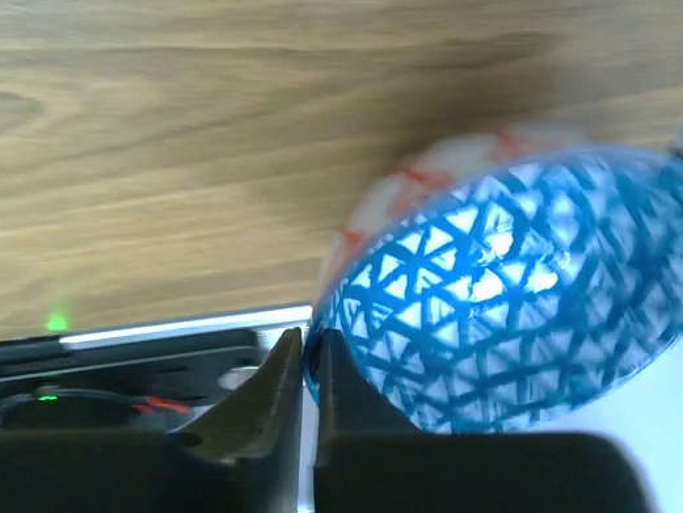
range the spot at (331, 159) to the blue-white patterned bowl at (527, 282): 8 centimetres
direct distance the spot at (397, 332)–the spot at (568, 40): 10 centimetres
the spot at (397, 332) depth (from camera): 18 centimetres
